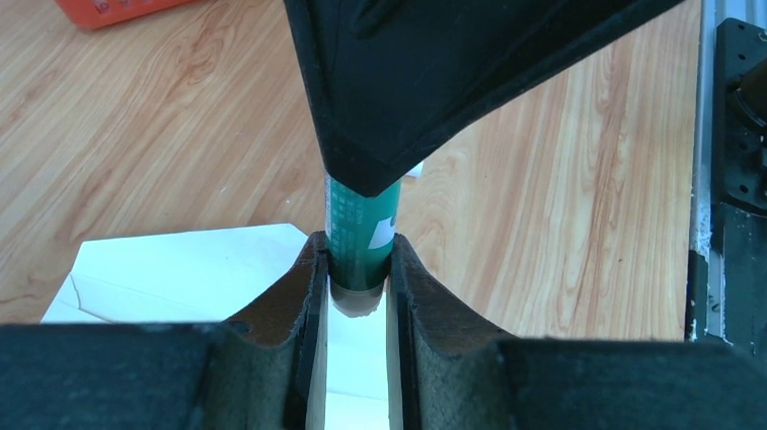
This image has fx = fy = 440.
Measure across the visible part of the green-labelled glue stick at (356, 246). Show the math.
True size ≈ 1.7 cm
Edge pixels: (327, 244), (391, 249)
Apparent size = √((391 − 327)² + (249 − 244)²) = 64 px
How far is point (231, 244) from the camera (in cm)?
24.1
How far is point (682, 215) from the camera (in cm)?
30.7
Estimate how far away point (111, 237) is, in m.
0.251
